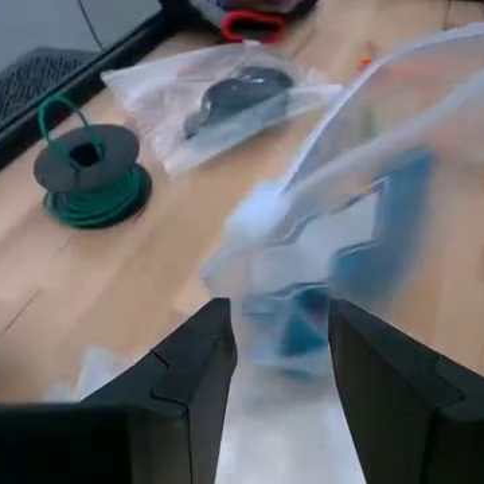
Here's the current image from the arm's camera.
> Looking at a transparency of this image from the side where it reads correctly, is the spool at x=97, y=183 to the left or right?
left
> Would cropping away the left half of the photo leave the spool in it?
no
